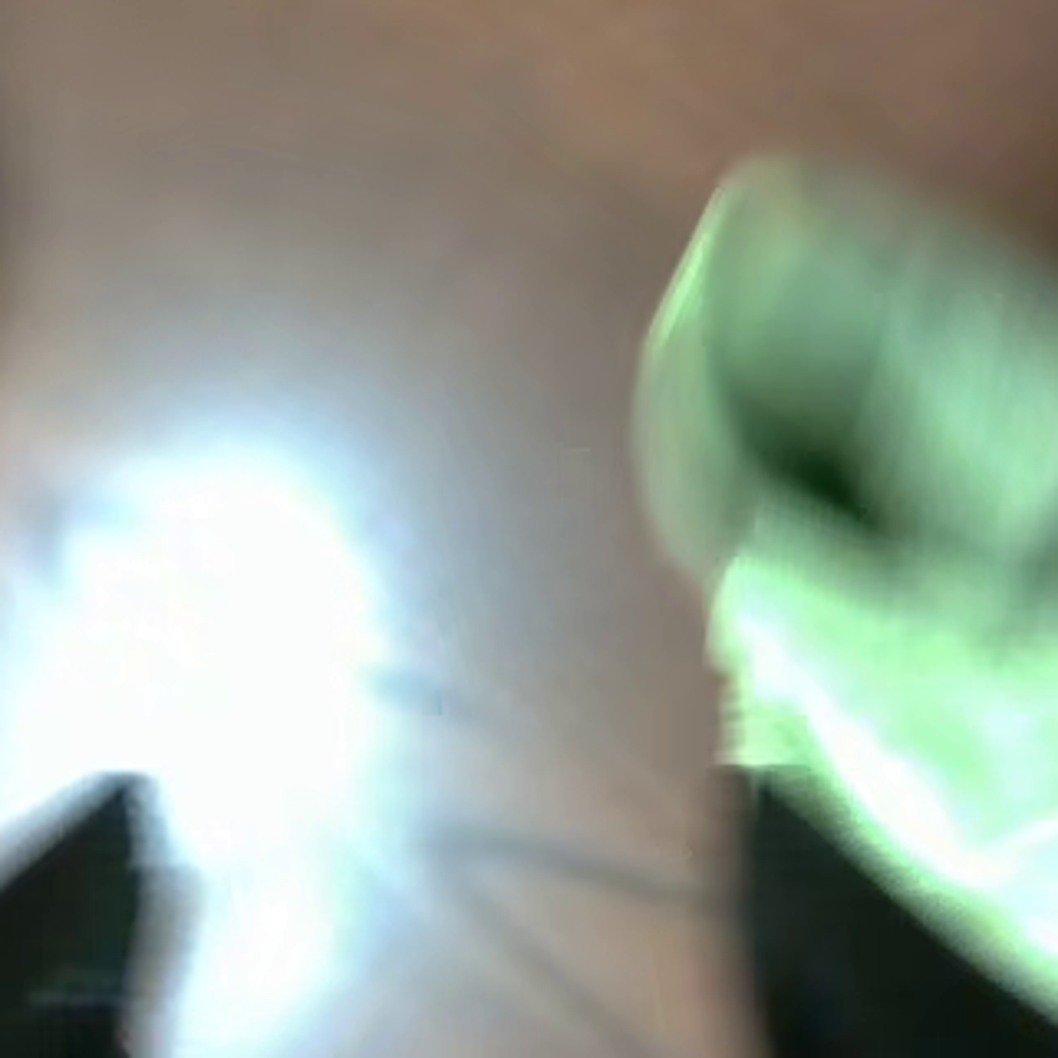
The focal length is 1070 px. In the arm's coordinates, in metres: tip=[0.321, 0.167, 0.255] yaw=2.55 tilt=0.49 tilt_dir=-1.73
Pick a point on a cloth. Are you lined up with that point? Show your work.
Cloth: pixel (1056, 667)
Going straight down, the gripper lands at: (610, 580)
Offset right in the picture ≈ 0.130 m
Offset up in the picture ≈ -0.021 m
Picture right, in the arm's axes = (cos(yaw), sin(yaw)) = (cos(2.55), sin(2.55)) = (-0.830, 0.558)
Picture up, in the arm's axes = (-sin(yaw), cos(yaw)) = (-0.558, -0.830)
Move = offset right × picture right + offset up × picture up = 0.130 × (-0.830, 0.558) + (-0.021) × (-0.558, -0.830) = (-0.096, 0.090) m
Goal = tip + move = (0.321, 0.167) + (-0.096, 0.090) = (0.225, 0.257) m
Length of the move = √((-0.096)² + 0.090²) = 0.132 m
Lined up (within 0.02 m)? 0.132 ≥ 0.02, so no
